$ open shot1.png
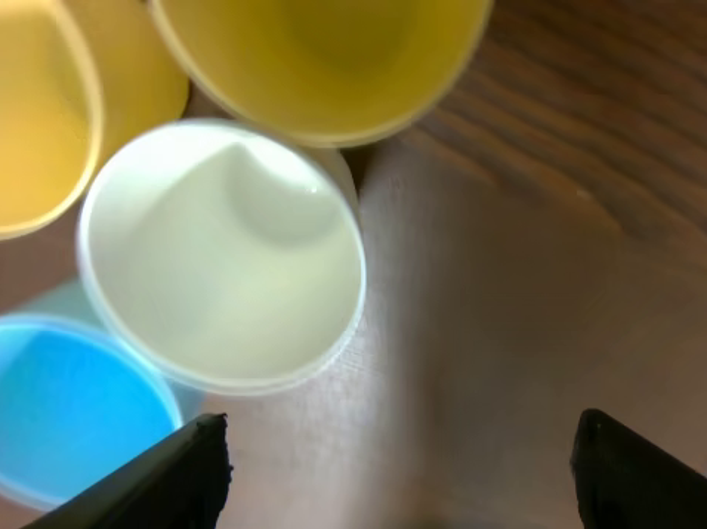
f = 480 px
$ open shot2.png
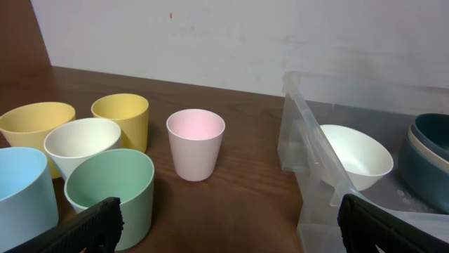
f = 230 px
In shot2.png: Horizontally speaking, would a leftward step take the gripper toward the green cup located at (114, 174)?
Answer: yes
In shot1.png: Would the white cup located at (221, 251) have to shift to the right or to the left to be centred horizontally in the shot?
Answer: right
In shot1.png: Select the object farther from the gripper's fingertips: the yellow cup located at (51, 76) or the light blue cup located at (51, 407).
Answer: yellow cup
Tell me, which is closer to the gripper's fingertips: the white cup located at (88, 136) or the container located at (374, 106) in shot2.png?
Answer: white cup
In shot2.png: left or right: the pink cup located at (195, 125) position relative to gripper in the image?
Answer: left
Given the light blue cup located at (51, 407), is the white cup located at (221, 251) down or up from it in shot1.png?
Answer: up
